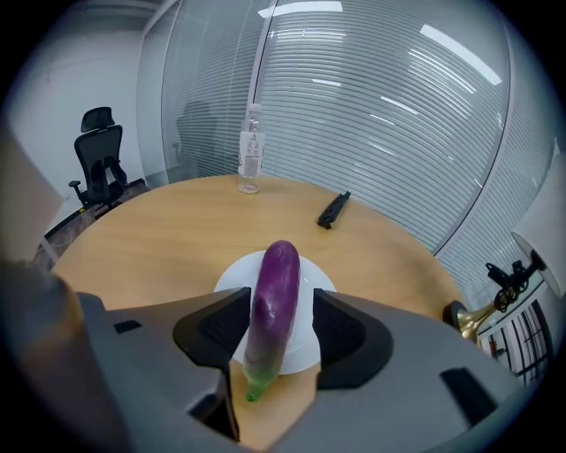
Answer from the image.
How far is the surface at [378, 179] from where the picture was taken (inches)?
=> 17.2 in
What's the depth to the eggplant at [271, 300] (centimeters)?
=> 11.6 cm
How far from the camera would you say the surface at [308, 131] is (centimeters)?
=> 46.7 cm
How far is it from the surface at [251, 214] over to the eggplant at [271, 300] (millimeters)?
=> 209 mm
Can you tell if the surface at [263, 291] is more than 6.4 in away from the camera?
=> no
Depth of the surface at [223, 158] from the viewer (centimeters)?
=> 72.7 cm
